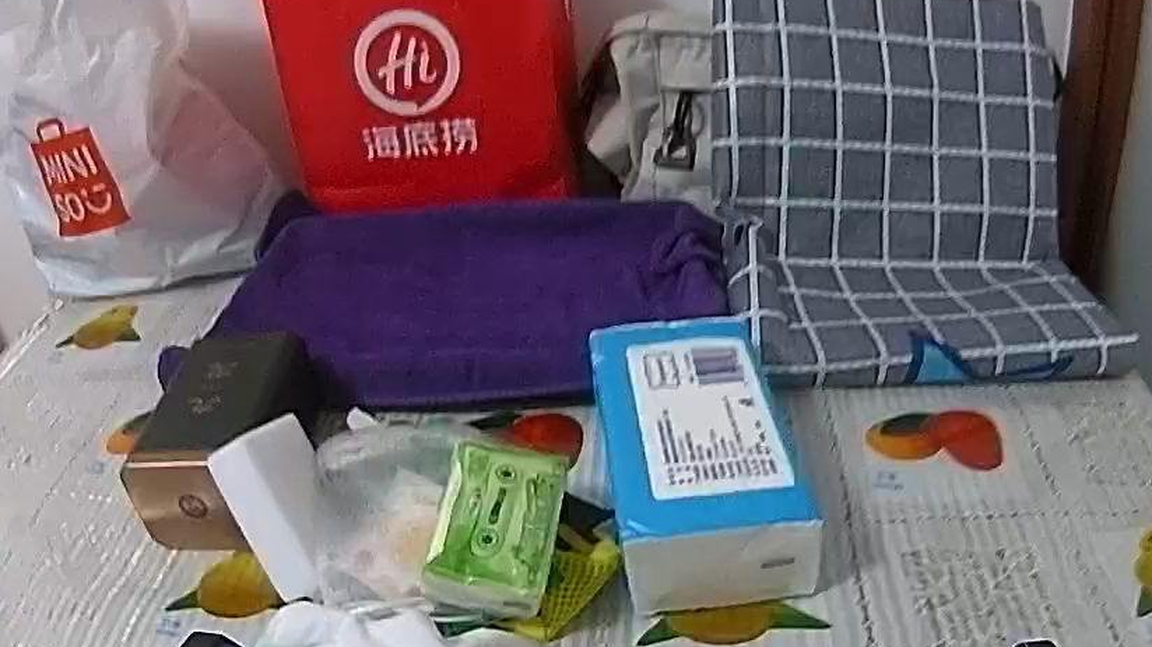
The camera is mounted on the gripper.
Q: Thinking about the actual objects, which is larger, the blue tissue box @ (716,507) or the green tissue pack?
A: the blue tissue box
Q: Getting the blue tissue box @ (716,507) to the green tissue pack means moving it which way on screen, right or left?
A: left
